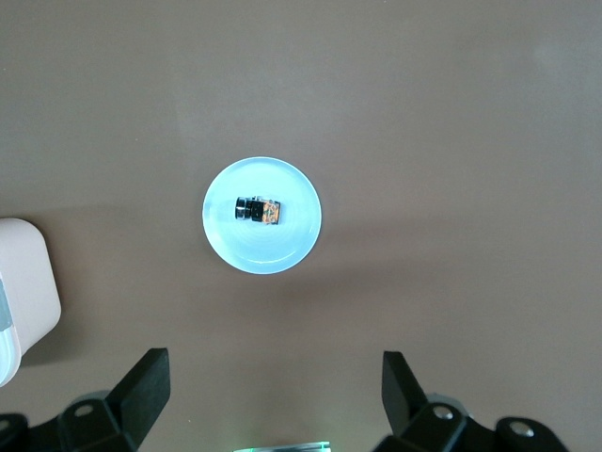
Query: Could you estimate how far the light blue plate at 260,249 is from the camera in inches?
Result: 23.5 in.
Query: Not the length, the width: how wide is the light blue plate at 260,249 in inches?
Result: 7.3 in.
